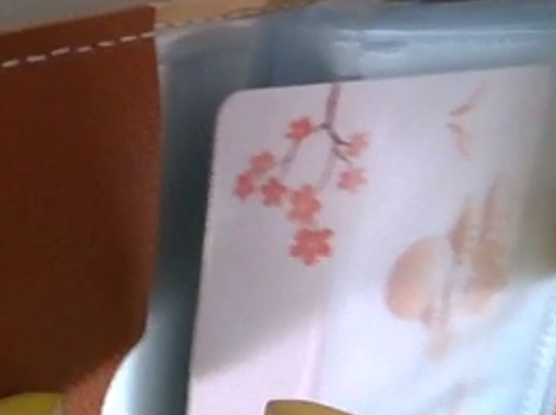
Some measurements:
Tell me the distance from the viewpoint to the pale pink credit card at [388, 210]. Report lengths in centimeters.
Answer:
Around 10.9 cm.
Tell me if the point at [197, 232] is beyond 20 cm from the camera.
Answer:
No.
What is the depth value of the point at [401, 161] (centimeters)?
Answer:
It's about 10.7 cm away.
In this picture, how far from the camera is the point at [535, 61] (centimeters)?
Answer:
The point at [535, 61] sits about 11.7 cm away.
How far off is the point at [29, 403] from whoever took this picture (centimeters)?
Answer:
8.6 cm, roughly.
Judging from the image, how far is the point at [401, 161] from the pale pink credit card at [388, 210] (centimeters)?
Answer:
I'd say 0.6 cm.
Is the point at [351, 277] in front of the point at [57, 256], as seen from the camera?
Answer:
No.
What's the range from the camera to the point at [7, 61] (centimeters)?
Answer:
7.6 cm from the camera.
